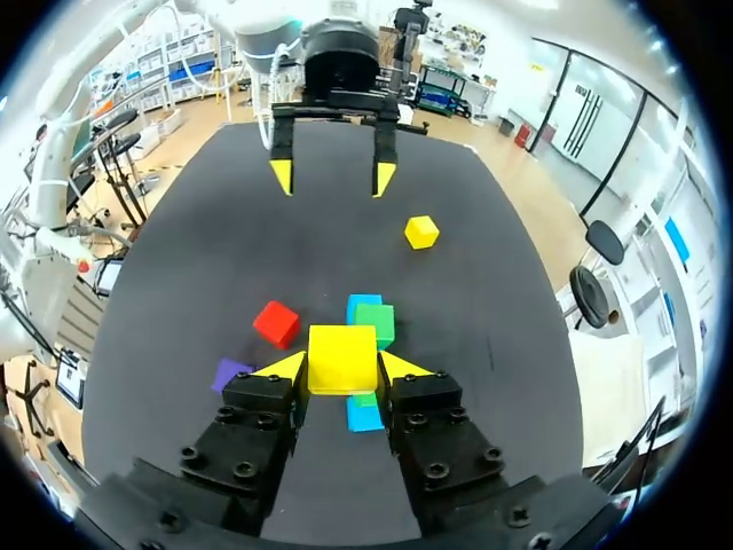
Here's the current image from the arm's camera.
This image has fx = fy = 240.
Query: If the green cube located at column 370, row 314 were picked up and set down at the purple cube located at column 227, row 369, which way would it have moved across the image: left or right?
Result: left
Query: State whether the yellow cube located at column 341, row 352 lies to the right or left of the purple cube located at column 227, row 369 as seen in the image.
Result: right
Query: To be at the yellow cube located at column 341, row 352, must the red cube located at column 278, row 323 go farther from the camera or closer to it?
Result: closer
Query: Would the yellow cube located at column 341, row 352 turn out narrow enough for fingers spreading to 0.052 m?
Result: yes
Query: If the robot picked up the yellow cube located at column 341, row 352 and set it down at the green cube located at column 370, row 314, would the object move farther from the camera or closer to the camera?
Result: farther
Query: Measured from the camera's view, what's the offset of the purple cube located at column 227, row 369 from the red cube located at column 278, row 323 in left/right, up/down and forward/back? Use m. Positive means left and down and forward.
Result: [0.040, 0.036, -0.032]
